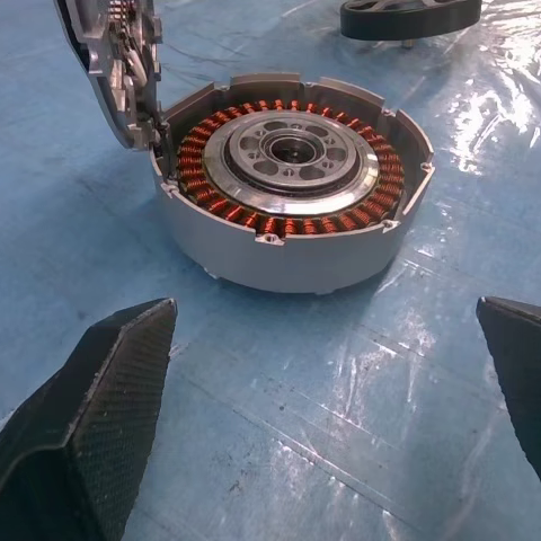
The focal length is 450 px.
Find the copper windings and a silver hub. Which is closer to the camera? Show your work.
Copper windings: pixel (290, 221), depth ~ 13.5 cm
Silver hub: pixel (292, 150), depth ~ 15.9 cm
Depths: 13.5 < 15.9
Closer: copper windings
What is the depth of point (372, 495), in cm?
11.2
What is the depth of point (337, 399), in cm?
12.8
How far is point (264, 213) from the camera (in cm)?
13.6
